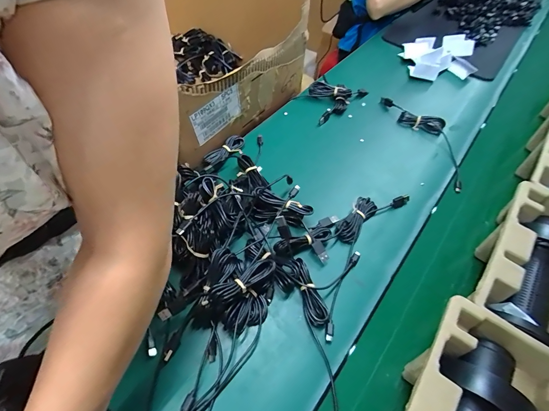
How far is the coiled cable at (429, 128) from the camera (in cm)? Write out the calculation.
Endpoints: (382, 97), (460, 192)
True span ~ 24.4 cm
Apparent span = sqrt((460 - 382)**2 + (192 - 97)**2) = 123 px
Focal length ~ 320 px
Depth = focal length * true span / apparent span = 320 * 24.4 / 123 = 63.5 cm
